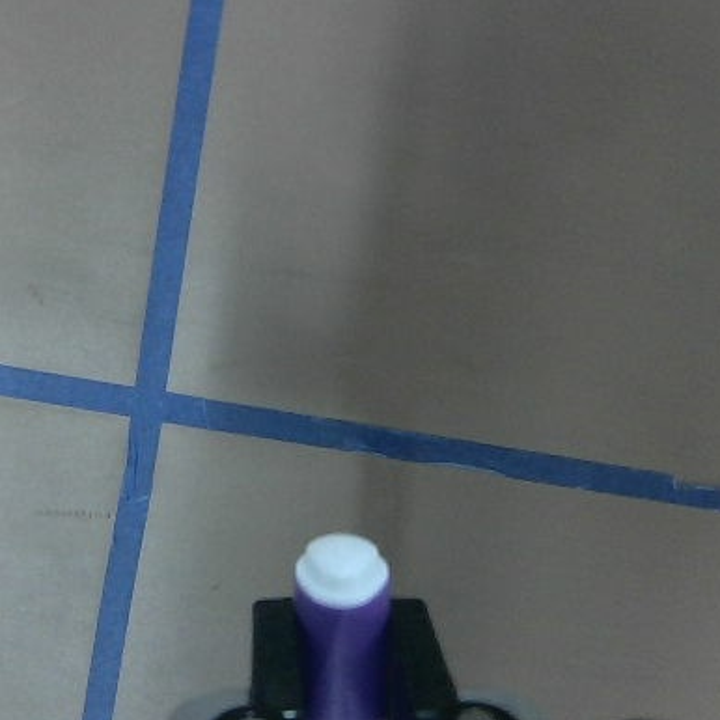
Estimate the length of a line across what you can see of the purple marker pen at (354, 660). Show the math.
True span ≈ 1.3 cm
Edge pixels: (304, 660), (385, 660)
Span in pixels = 385 − 304 = 81 px
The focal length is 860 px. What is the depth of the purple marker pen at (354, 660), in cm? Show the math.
Distance = focal length × true span ÷ span in pixels = 860 × 1.3 ÷ 81 = 13.8 cm
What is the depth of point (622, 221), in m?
0.276
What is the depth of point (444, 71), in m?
0.267
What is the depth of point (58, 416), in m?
0.278
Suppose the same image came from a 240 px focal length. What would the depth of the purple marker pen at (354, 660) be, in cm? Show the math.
Distance = focal length × true span ÷ span in pixels = 240 × 1.3 ÷ 81 = 3.9 cm
